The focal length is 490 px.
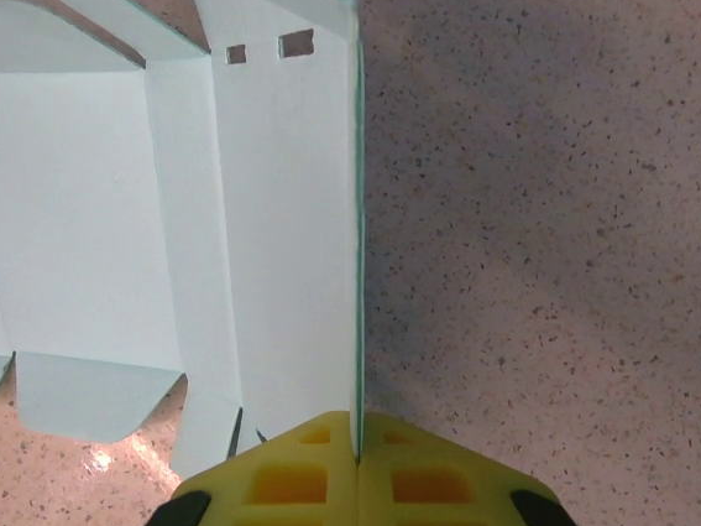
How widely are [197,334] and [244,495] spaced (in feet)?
0.57

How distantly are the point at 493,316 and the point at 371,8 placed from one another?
18.7 centimetres

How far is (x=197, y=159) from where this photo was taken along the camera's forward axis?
0.19 m

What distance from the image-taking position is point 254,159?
146mm

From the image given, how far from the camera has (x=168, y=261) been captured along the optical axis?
0.22 metres

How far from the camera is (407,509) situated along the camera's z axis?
61 millimetres

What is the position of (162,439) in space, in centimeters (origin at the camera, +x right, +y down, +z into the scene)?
(-9.6, 9.1, 24.8)

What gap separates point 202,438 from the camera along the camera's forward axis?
232mm

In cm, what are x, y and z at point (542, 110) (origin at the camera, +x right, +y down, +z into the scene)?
(10.4, -8.2, 26.0)

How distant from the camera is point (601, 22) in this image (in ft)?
0.87

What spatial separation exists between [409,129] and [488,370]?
13.4 centimetres

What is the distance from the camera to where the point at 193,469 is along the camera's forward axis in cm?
23.1

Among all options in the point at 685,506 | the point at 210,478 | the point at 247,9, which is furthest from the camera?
the point at 685,506

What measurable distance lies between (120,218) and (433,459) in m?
0.20

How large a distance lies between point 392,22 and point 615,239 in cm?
17.0

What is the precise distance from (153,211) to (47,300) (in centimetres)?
7.7

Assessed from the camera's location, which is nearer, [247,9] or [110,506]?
[247,9]

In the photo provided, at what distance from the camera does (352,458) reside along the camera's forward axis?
0.07m

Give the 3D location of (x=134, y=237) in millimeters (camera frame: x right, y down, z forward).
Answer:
(-100, -12, 223)

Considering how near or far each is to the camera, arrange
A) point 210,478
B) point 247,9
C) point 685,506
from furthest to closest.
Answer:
1. point 685,506
2. point 247,9
3. point 210,478

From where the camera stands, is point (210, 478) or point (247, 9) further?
point (247, 9)

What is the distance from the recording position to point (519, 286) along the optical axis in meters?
0.25

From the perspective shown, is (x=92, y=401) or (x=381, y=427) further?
(x=92, y=401)
